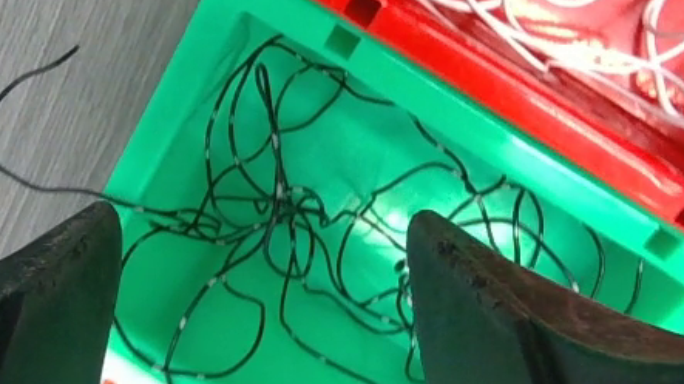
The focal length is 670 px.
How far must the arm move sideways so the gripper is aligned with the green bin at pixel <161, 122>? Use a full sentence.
Centering the tool tip on the green bin at pixel <161, 122> calls for a sideways translation of 3 cm to the left.

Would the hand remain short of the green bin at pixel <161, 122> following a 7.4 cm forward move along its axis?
No.

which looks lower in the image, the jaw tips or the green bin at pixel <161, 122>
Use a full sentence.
In the image, the jaw tips appear lower than the green bin at pixel <161, 122>.

